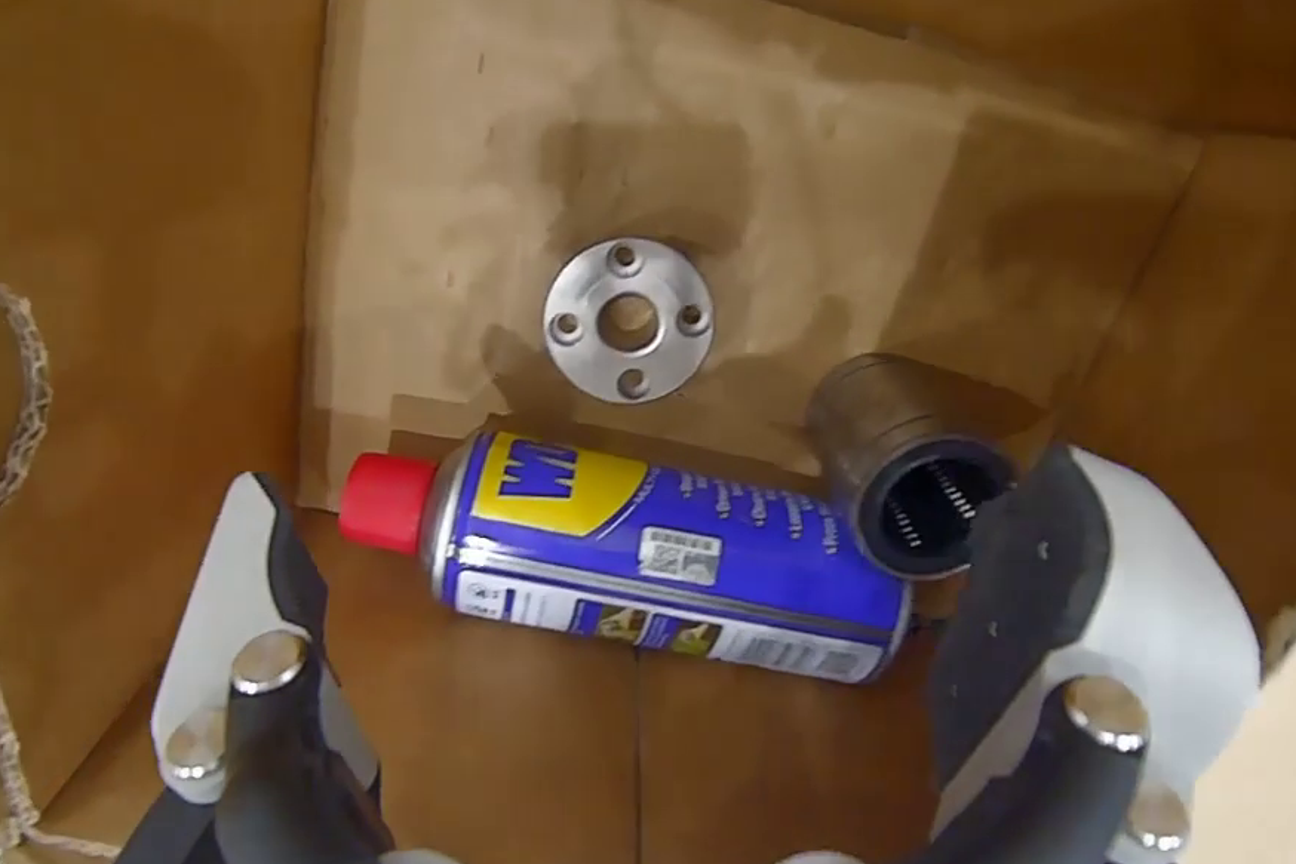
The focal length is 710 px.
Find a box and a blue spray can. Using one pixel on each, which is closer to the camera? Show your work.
Box: at (95, 209), depth ~ 13.8 cm
Blue spray can: at (673, 566), depth ~ 22.8 cm
Depths: 13.8 < 22.8
Closer: box
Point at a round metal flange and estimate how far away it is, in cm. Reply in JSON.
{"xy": [619, 322], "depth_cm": 24.3}
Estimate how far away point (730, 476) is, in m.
0.28
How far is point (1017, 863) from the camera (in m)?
0.06
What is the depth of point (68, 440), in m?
0.15
